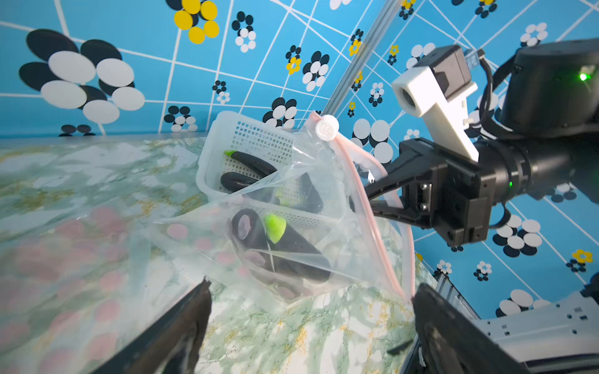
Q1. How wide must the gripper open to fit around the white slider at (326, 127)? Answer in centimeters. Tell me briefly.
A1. Approximately 1.6 cm.

